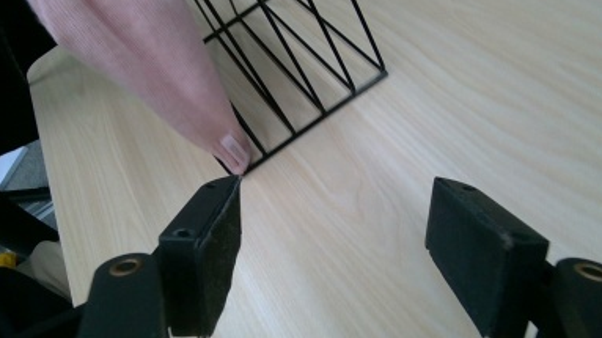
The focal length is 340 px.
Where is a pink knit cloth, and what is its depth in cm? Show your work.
Location: (124, 27)
Opposite edges: (126, 88), (187, 6)
Span in pixels = sqrt((187 - 126)**2 + (88 - 6)**2) = 102 px
Actual span ~ 6.2 cm
Depth = focal length * actual span / span in pixels = 340 * 6.2 / 102 = 20.7 cm
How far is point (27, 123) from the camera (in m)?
1.129
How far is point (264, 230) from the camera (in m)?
0.262
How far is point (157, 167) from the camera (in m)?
0.324
